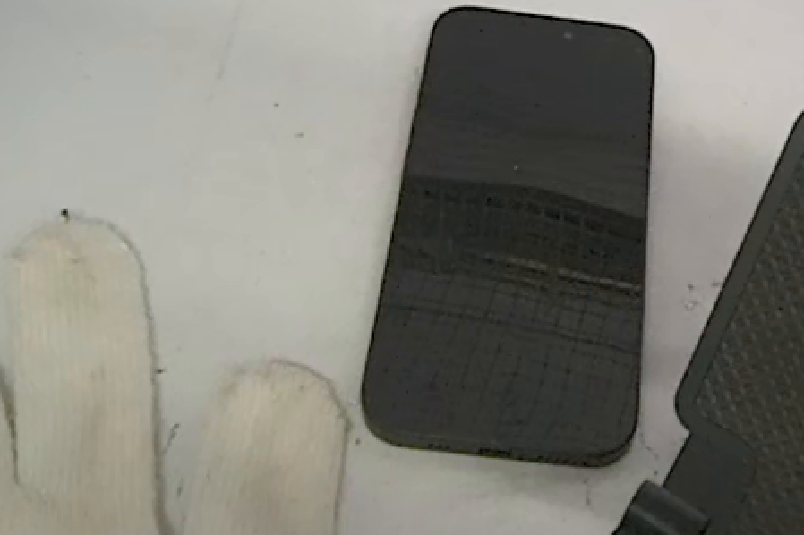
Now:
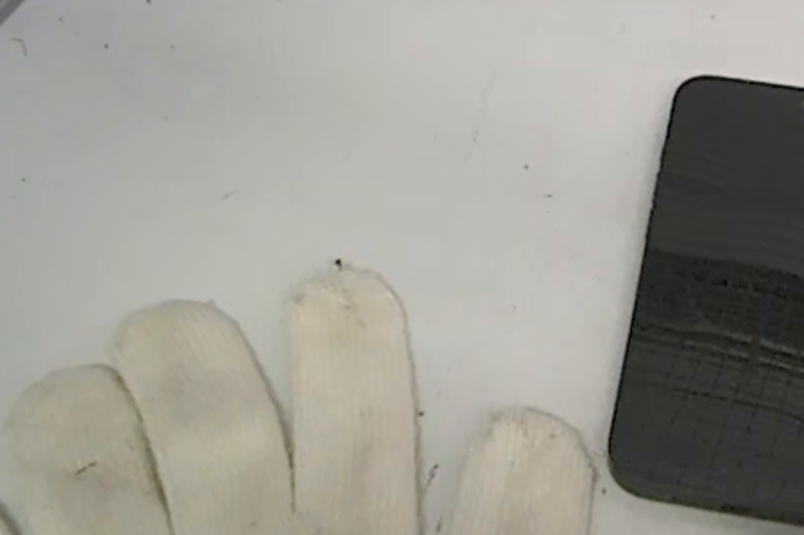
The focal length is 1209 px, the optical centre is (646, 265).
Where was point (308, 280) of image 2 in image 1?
[31, 232]
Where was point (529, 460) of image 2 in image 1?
[276, 415]
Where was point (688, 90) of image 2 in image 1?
[447, 21]
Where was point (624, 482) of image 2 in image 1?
[378, 430]
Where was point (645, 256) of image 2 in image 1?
[402, 196]
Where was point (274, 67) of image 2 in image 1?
out of view
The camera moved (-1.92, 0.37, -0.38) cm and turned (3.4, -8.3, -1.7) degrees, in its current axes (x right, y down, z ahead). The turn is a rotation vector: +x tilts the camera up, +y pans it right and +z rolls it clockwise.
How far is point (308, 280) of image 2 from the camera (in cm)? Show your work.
Same point in image 1: (31, 232)
Lens distortion: small
With the camera's turn undone = (31, 232) rotated by (-3.4, 8.3, 1.7) degrees = (238, 289)
Parallax in x = 238 - 308 = -70 px
Pixels from centre = 238 - 646 = -408 px
Depth = (focal length * move right - pixels from centre * move ahead) / parallax = (1209 * (-1.92) - (-408) * (-0.38)) / (-70) = (-2321.28 - 155.04) / (-70) = -2476.32 / (-70) = 35.4 cm
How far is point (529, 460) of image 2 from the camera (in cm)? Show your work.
Same point in image 1: (276, 415)
Lens distortion: small, but non-square pixels can throw off triangulation
Depth: about 31.3 cm
